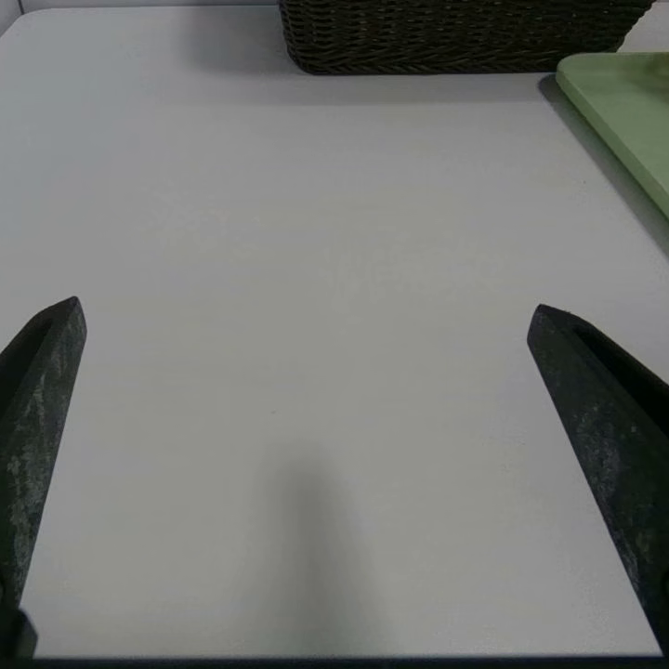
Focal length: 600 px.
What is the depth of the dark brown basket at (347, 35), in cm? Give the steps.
Physical span ~ 23.3 cm
Opposite edges: (285, 37), (623, 37)
Apparent span = 623 - 285 = 338 px
Depth = focal length * physical span / apparent span = 600 * 23.3 / 338 = 41.4 cm
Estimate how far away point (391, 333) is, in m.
0.245
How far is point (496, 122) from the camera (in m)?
0.377
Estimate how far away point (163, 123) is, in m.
0.383
